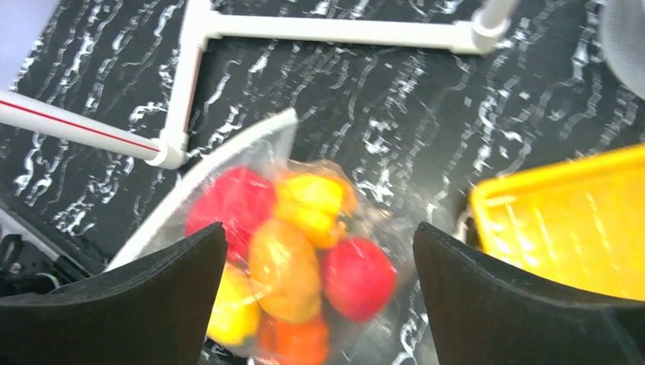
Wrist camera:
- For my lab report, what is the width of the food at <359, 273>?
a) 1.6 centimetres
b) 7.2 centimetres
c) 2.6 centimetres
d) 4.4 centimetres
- b
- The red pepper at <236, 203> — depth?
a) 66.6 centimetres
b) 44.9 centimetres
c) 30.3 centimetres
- c
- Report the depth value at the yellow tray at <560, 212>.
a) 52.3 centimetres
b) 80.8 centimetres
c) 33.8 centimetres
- c
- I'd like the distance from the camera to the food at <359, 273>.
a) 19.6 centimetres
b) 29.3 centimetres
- b
